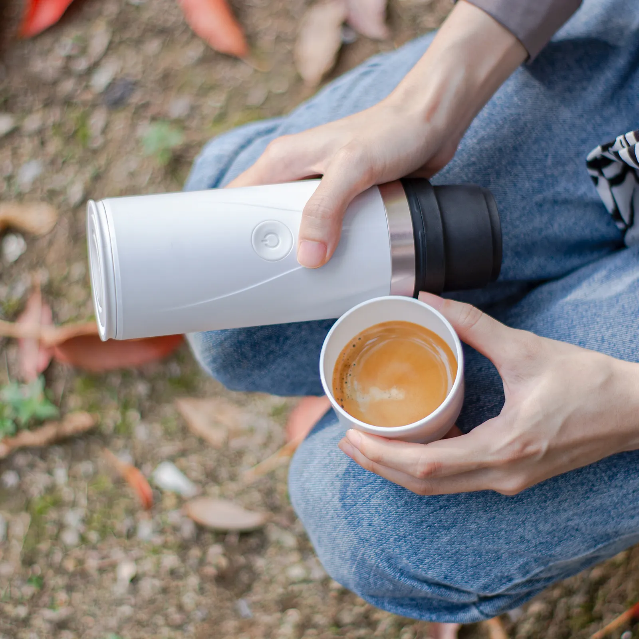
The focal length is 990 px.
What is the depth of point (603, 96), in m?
0.543
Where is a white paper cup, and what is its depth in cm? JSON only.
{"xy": [383, 315], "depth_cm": 50.6}
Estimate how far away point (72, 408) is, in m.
0.738
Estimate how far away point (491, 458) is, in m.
0.483
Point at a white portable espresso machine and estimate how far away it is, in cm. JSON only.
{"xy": [262, 265], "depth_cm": 48.3}
